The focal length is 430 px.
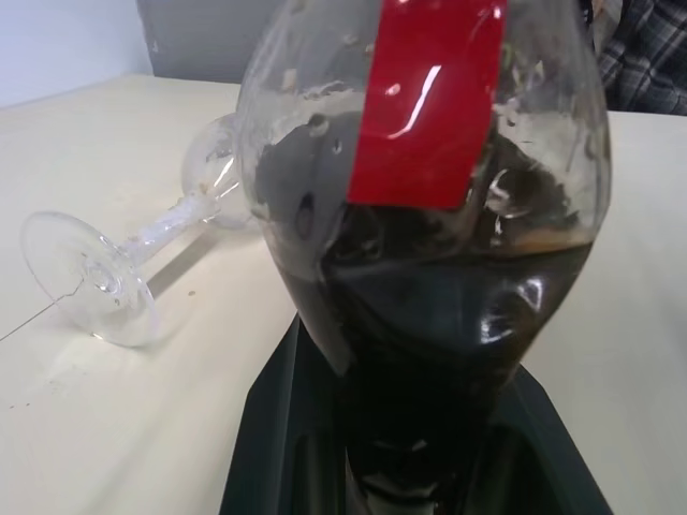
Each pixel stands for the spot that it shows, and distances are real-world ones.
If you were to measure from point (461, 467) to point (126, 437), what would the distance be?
140 mm

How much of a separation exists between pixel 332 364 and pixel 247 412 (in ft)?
0.05

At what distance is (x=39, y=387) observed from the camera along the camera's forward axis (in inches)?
6.95

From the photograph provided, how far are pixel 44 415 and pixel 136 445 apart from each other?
45 mm

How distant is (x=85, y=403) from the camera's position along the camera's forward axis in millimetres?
169

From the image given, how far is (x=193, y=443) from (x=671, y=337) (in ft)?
0.69

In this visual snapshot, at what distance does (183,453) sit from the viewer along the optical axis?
5.97 inches

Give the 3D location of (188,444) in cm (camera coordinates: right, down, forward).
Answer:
(-5.7, 6.8, 15.4)

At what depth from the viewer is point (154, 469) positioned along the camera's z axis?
147 mm

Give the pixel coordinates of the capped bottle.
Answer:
(429, 269)

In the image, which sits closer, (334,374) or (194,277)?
(334,374)

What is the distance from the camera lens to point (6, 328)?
206mm

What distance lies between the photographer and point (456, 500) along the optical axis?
67mm

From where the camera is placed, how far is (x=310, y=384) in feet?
0.21

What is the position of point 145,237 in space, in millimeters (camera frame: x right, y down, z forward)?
(-89, -10, 189)

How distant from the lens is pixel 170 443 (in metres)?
0.15

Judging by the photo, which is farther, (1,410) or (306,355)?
(1,410)

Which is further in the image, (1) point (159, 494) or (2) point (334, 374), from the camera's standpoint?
(1) point (159, 494)
